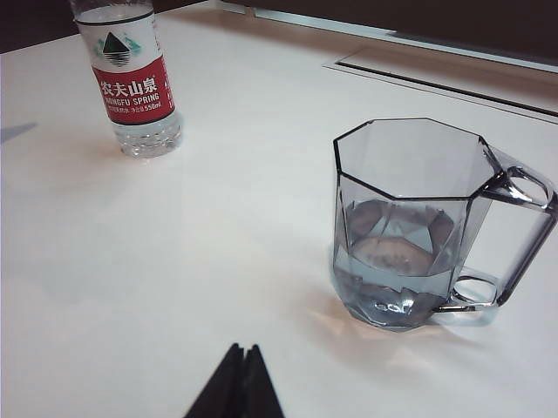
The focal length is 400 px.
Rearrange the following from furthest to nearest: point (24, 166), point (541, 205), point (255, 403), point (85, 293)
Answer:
point (24, 166)
point (85, 293)
point (541, 205)
point (255, 403)

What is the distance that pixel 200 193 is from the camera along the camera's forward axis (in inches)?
13.93

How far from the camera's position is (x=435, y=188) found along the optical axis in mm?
242

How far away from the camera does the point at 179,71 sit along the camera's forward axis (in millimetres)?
593

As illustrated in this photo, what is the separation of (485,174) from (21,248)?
0.324 meters

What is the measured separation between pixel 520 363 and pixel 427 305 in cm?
5.8

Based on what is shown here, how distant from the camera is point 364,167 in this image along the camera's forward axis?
242 millimetres

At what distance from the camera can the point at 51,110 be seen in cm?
50.0

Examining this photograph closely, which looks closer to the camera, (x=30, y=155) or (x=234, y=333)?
(x=234, y=333)

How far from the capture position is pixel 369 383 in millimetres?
215

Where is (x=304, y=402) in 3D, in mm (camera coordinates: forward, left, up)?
(208, -11, -102)

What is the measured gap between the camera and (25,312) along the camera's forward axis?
0.259 meters

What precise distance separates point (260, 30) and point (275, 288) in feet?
2.015

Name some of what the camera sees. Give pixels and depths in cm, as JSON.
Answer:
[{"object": "bottle", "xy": [129, 83], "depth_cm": 35.5}, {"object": "mug", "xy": [418, 227], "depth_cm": 18.4}]

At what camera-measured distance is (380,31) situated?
66.1 centimetres

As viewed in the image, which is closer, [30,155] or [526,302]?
[526,302]

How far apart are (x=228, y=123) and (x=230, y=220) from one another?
0.173 meters

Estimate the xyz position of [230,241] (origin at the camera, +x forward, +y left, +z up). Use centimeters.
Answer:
(30.5, 4.1, -2.6)
